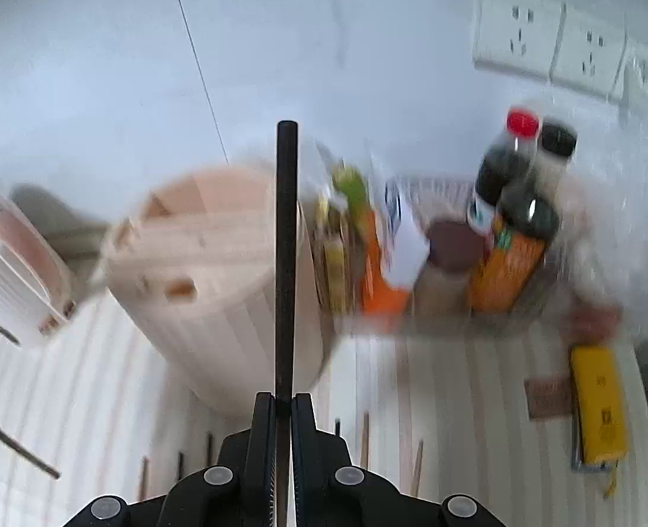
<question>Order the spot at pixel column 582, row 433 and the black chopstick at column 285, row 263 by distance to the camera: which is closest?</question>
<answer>The black chopstick at column 285, row 263.</answer>
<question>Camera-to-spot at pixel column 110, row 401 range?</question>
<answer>35.4 cm.</answer>
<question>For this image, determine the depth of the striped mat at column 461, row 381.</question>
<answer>36.3 cm.</answer>
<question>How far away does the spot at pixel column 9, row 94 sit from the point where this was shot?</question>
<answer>27.9 cm.</answer>
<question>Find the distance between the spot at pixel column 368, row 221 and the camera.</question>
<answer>38.1 cm.</answer>
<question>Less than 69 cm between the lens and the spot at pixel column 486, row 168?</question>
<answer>Yes.</answer>
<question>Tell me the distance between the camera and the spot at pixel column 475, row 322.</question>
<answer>38.4 cm.</answer>
